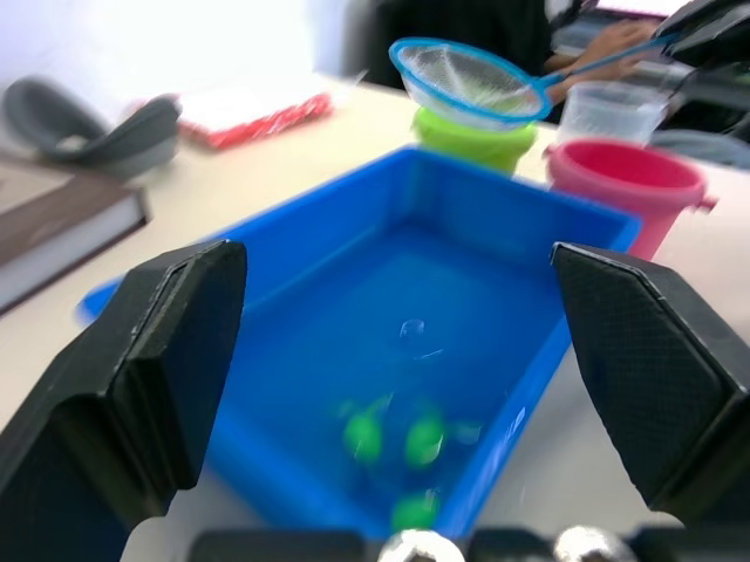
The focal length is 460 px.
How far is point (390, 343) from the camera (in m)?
0.28
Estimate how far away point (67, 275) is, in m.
0.33
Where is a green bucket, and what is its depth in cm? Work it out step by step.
Position in the image: (493, 149)
Edges: (416, 133), (529, 149)
Apparent size = sqrt((529 - 416)^2 + (149 - 133)^2) = 114 px
Actual size: about 9.3 cm
Distance = focal length * actual size / apparent size = 460 * 9.3 / 114 = 37.5 cm
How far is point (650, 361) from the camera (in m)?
0.07
